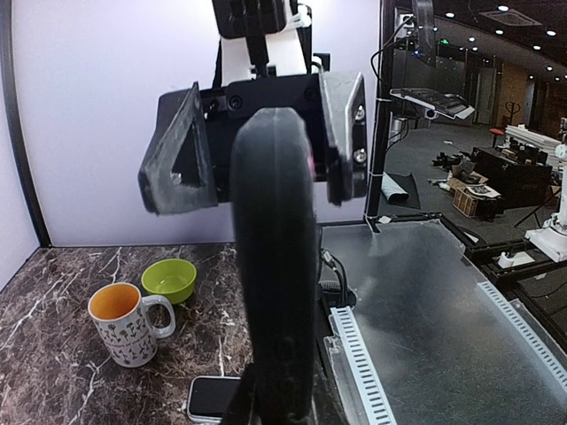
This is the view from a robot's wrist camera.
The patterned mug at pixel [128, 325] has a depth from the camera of 0.380 m.
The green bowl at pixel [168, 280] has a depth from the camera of 0.602 m.
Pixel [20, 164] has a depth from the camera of 0.658 m.
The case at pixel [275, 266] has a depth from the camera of 0.044 m.
